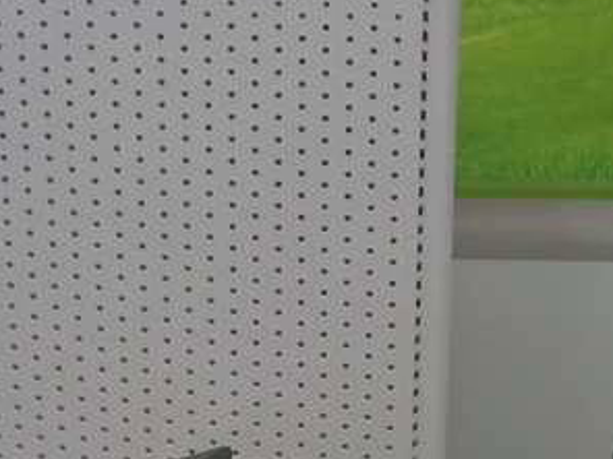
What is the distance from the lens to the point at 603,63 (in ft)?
3.488

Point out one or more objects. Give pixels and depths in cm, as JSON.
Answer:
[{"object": "appliance", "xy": [92, 267], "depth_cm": 63.2}]

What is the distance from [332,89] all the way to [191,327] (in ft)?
0.682

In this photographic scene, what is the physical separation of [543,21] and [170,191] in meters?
0.660

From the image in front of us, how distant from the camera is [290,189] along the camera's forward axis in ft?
1.987

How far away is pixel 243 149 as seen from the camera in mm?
607

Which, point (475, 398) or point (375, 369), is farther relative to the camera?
point (475, 398)

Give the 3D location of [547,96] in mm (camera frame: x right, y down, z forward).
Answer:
(324, -180, 1077)

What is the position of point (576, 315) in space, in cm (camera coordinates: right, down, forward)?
(37.9, 12.0, 110.6)

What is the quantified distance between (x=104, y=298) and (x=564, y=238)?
0.688 metres

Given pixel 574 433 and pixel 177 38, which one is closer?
pixel 177 38

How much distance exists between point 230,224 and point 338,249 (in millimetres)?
82

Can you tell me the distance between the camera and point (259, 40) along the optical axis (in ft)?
1.954

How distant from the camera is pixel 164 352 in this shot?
24.87 inches

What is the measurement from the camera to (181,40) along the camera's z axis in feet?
1.978

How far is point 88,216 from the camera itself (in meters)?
0.627

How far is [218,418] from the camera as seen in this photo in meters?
0.632
